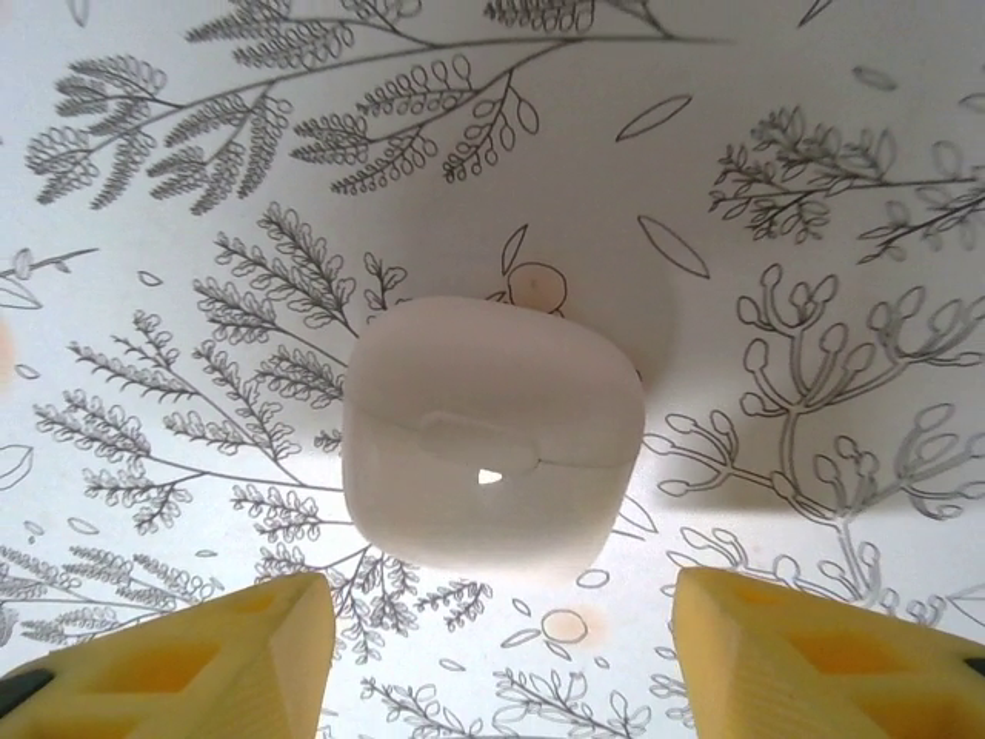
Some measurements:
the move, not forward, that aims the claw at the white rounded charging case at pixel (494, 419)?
Shift it 0.1 cm left and 2.8 cm up.

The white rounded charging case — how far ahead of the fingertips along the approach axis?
0.7 cm along the approach axis.

